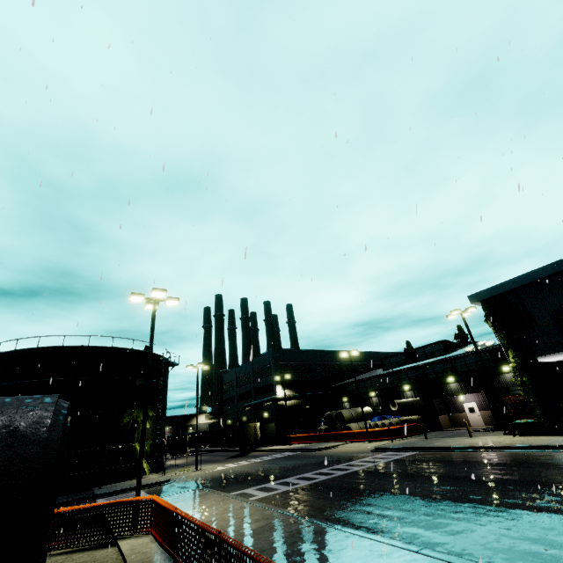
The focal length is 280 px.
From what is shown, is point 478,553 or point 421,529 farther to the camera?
point 421,529

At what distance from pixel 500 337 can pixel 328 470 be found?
16648 millimetres

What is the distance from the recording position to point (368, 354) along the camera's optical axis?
6272 cm

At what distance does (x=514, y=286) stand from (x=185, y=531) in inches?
999

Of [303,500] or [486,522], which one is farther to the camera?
[303,500]

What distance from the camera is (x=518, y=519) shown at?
7898 mm

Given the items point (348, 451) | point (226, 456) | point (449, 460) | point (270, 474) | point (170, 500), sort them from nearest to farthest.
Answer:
point (170, 500), point (449, 460), point (270, 474), point (348, 451), point (226, 456)

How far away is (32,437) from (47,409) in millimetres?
358

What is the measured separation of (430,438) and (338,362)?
29594mm

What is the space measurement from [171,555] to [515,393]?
34.0 metres

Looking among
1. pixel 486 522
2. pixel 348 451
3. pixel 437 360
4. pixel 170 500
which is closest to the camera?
pixel 486 522

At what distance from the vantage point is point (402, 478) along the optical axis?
14.1 meters

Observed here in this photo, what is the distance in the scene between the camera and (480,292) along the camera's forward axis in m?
23.2

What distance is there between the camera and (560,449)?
1539 centimetres

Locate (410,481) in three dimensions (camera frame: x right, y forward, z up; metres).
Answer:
(6.13, 13.40, -9.53)

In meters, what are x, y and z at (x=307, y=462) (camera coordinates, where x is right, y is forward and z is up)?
(2.21, 23.98, -15.40)

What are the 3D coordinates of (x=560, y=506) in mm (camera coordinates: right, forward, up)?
(8317, 8383, -6693)

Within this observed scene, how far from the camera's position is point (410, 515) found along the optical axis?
9281 mm

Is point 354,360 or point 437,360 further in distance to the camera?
point 354,360

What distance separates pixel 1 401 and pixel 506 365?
37.9m

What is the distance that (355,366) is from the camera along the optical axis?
195 ft

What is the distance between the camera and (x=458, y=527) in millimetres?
7914

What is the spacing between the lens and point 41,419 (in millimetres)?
2928
